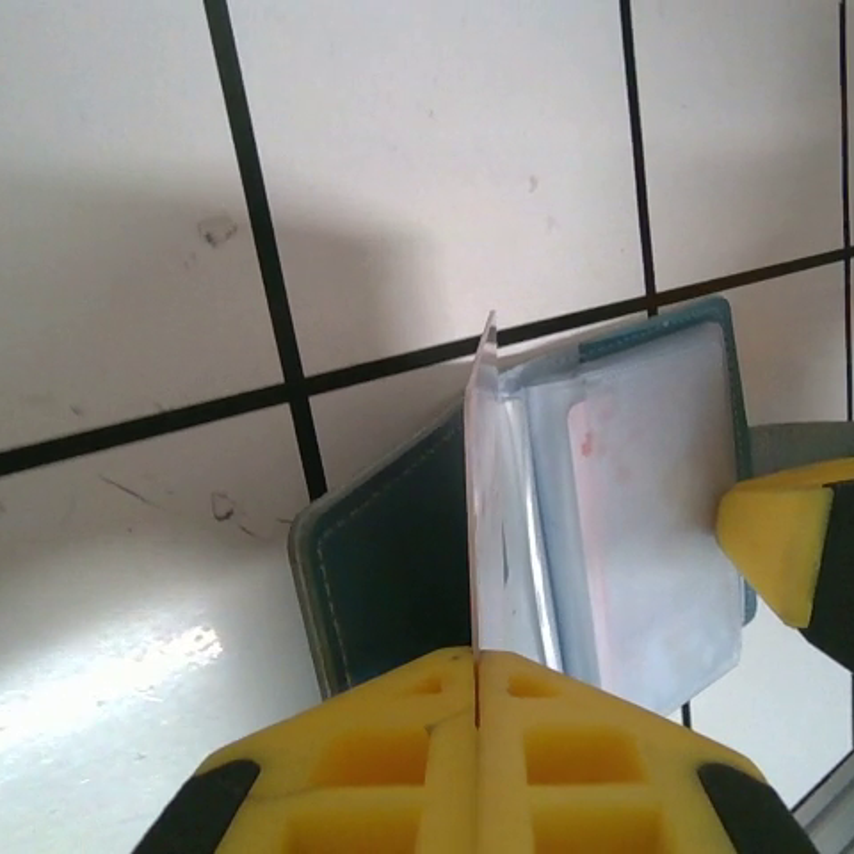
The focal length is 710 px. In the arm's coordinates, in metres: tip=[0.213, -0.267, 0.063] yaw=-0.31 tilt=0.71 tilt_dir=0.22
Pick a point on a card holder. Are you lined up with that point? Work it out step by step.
Card holder: at (381, 555)
Spot straight below the gripper: (368, 620)
Gap right in the image ≈ 0.003 m
Gap up in the image ≈ 0.009 m
Image right, in the arm's axes = (cos(yaw), sin(yaw)) = (cos(-0.31), sin(-0.31)) = (0.952, -0.305)
Image up, in the arm's axes = (-sin(yaw), cos(yaw)) = (0.305, 0.952)
Move = gap right × image right + gap up × image up = 0.003 × (0.952, -0.305) + 0.009 × (0.305, 0.952) = (0.006, 0.008) m
Goal = tip + move = (0.213, -0.267) + (0.006, 0.008) = (0.219, -0.259) m
Distance to move = √(0.006² + 0.008²) = 0.010 m
Lined up (within 0.02 m)? 0.010 < 0.02, so yes
